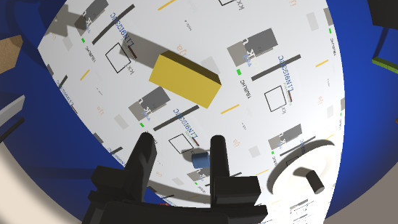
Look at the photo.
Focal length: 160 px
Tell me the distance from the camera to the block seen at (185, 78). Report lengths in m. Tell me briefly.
It's about 0.203 m away.
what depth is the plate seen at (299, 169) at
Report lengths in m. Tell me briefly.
The depth is 0.364 m.
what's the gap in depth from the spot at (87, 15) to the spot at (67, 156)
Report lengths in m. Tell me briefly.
1.123 m, approximately.
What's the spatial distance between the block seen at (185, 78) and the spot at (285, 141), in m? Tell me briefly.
It's about 0.269 m.
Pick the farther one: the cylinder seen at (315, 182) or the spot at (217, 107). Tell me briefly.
The more distant is the cylinder seen at (315, 182).
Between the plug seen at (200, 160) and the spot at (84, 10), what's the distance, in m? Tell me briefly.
Just about 0.385 m.
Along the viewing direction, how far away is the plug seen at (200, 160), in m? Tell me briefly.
0.318 m from the camera.
